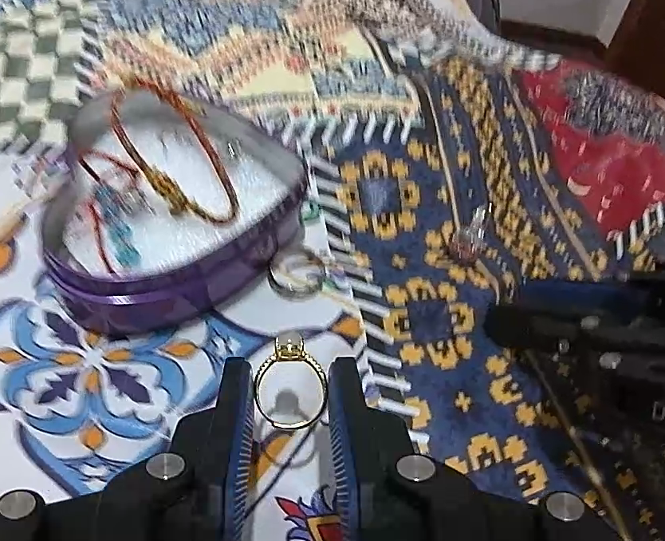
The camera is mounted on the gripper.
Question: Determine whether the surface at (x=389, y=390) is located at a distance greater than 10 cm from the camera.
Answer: Yes.

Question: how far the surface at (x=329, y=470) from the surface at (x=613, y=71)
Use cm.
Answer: 229.0 cm.

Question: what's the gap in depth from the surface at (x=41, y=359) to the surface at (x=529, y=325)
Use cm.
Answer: 3.1 cm.

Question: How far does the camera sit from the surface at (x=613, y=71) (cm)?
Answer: 180.4 cm.

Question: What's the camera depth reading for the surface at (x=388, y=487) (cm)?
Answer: 7.9 cm.

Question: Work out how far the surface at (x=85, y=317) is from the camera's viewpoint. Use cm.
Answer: 15.3 cm.

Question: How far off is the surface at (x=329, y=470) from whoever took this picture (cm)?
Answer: 14.7 cm.

